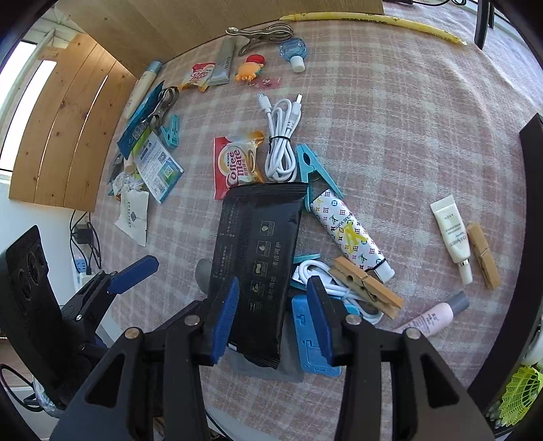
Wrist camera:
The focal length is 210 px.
Q1. The spot at pixel (430, 142) or the spot at pixel (162, 249): which one is nearer the camera?
A1. spot at pixel (430, 142)

Q2. How far back from the lens is the spot at pixel (293, 146) in meters? Just the number.
A2. 0.184

Q3. Estimate the camera's range to the spot at pixel (253, 131). I need it in meters. Just the number.
A3. 0.202

Q4. I'd like the distance from the camera to the spot at pixel (263, 112). I need it in meters. Just the number.
A4. 0.200

Q5. Quick one: depth of the spot at pixel (289, 189) in meters? Just the number.
A5. 0.161

Q6. How far is the spot at pixel (334, 165) from where the picture was taken in meters? Just the number.
A6. 0.167

